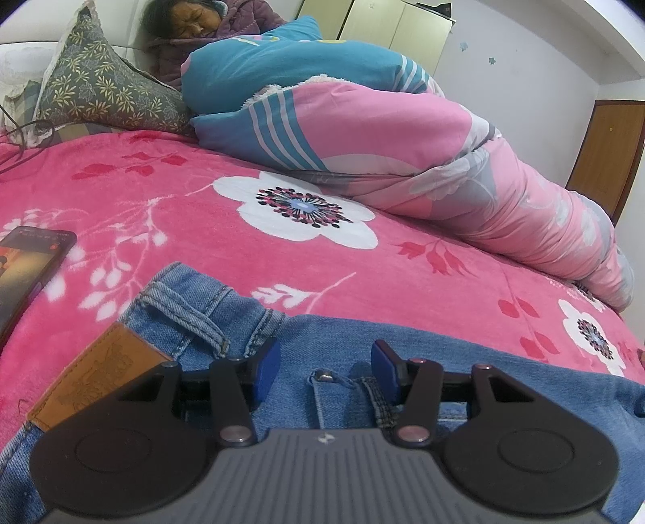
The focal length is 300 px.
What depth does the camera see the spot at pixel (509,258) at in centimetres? 59.6cm.
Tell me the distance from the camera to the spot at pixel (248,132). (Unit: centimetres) 45.9cm.
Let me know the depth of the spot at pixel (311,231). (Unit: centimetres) 36.0cm.
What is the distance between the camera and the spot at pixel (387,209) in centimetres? 52.8cm.
